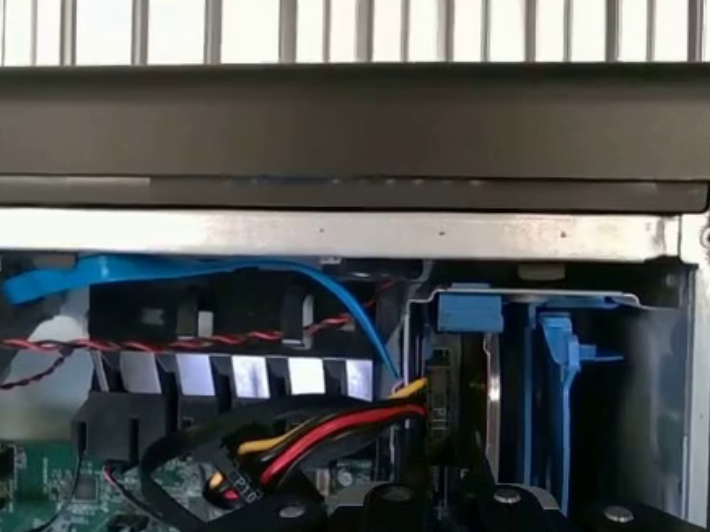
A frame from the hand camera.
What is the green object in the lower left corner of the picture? It is a circuit board.
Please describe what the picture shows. The picture shows the inside of an open computer case, with a blue cable, bundled coloured wires, a green circuit board, and a metal drive bay holding blue plastic parts, while dark gripper parts appear along the bottom edge.
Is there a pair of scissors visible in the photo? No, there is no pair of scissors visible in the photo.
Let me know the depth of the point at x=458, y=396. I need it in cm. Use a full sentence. The range from the camera to the point at x=458, y=396 is 16.5 centimetres.
